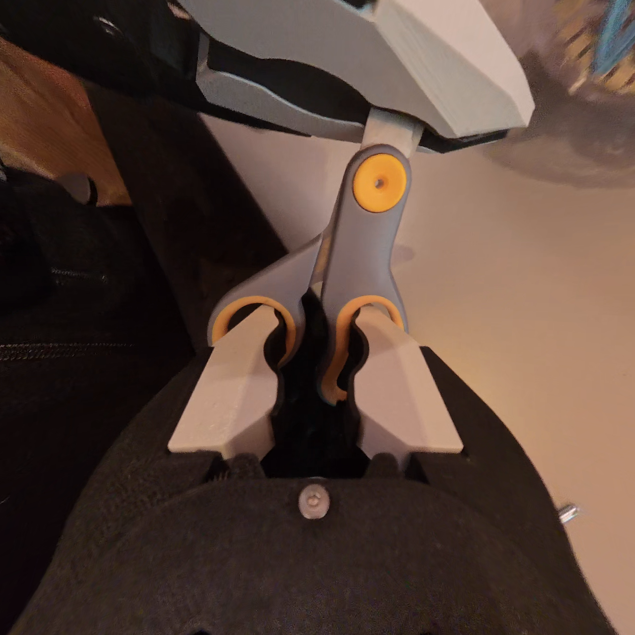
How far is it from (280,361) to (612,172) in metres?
0.24

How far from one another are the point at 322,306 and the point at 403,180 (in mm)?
51

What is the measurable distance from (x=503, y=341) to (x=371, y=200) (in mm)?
139

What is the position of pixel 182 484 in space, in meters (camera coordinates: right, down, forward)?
(-0.028, 0.035, 0.055)

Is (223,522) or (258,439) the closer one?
(223,522)

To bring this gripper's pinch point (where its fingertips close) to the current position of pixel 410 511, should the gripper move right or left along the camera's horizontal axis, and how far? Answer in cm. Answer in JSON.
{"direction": "right", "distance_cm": 1.6}

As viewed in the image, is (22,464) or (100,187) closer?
(22,464)

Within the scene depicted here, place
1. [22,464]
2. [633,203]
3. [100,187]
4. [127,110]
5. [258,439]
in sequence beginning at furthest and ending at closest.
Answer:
[100,187]
[127,110]
[633,203]
[22,464]
[258,439]

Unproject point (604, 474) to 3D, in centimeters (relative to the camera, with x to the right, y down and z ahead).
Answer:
(15.2, 8.3, 14.1)

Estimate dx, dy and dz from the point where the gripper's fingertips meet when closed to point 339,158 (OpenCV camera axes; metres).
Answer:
(0.018, -0.122, 0.077)

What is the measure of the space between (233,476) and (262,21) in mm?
97

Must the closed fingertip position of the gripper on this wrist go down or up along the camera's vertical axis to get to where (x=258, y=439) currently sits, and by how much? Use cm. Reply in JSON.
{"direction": "down", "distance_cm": 4.6}

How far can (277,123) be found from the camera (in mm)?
100

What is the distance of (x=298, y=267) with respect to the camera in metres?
0.10

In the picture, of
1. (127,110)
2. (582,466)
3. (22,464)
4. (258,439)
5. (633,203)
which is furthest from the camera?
(127,110)

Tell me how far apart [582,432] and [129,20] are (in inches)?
9.86

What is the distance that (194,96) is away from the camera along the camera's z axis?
0.09m

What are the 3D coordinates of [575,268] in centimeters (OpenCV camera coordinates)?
(16.3, -3.1, 16.8)

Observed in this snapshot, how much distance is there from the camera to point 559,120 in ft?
0.62

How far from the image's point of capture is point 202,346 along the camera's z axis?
197mm

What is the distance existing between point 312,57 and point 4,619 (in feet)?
0.72

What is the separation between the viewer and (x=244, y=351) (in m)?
0.09

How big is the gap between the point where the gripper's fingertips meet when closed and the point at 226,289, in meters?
0.09

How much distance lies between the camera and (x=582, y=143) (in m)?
0.18

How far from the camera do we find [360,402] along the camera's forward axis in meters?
0.07

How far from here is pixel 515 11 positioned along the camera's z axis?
0.719 feet

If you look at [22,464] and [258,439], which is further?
[22,464]
